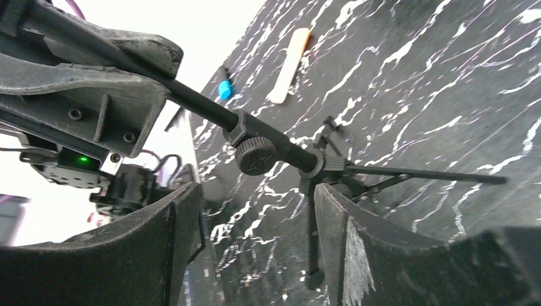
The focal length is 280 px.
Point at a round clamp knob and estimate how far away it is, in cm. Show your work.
Location: (256, 154)
Edge pixels: (238, 165), (274, 147)
Size in the image = sqrt((274 - 238)^2 + (165 - 147)^2) = 40 px
Physical size ≈ 2.1 cm
Distance from the camera = focal length * physical size / size in the image = 280 * 2.1 / 40 = 14.7 cm
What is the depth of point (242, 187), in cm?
40.0
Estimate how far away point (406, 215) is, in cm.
22.4
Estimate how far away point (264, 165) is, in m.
0.148
